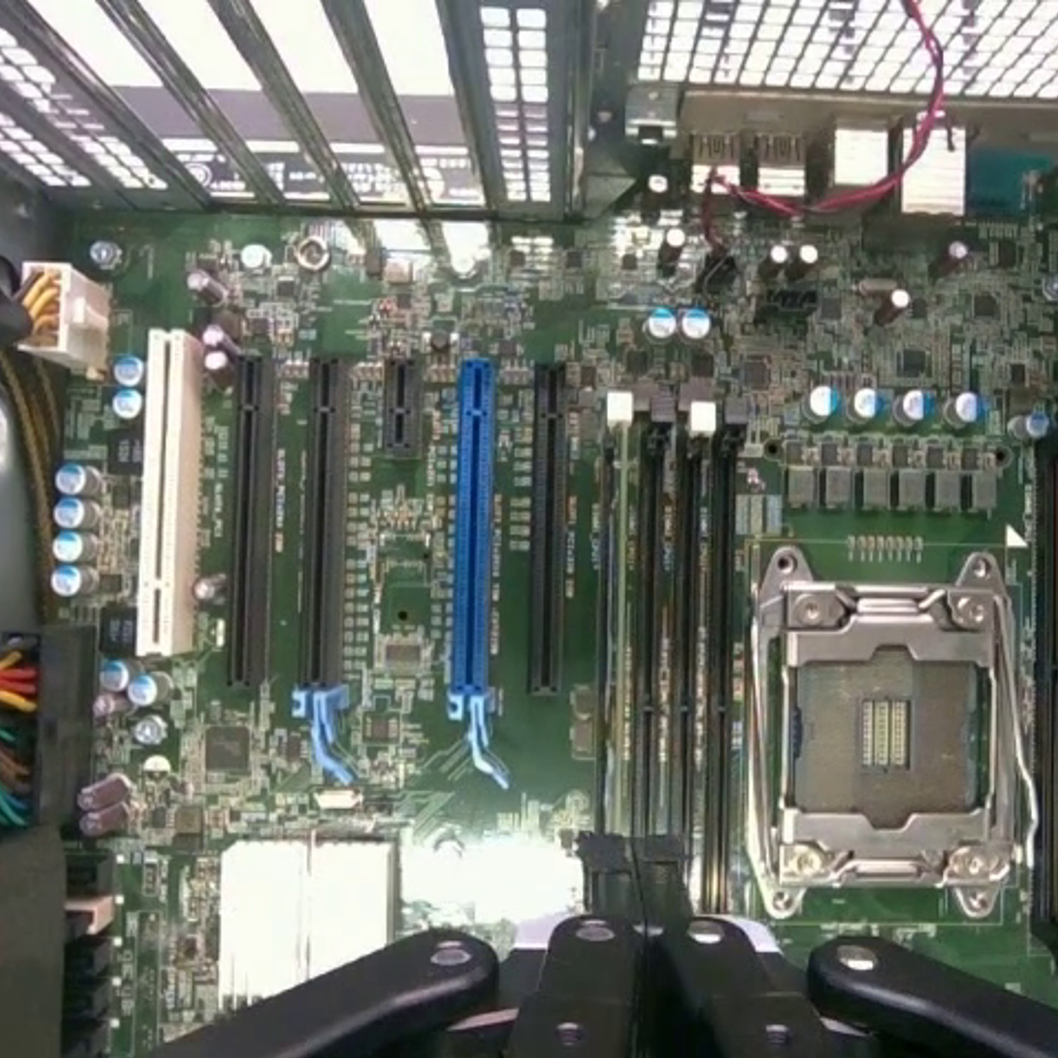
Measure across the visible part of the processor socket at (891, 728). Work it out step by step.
Real span ≈ 8.2 cm
Endpoints: (891, 586), (891, 884)
Span in the image = 884 − 586 = 298 px
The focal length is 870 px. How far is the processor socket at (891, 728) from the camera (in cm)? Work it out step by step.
Depth = focal length × real span / span in the image = 870 × 8.2 / 298 = 23.9 cm
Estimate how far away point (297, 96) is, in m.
0.185
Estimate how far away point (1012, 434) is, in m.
0.249
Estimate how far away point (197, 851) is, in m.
0.238
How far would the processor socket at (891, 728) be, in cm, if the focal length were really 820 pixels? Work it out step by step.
Depth = focal length × real span / span in the image = 820 × 8.2 / 298 = 22.6 cm
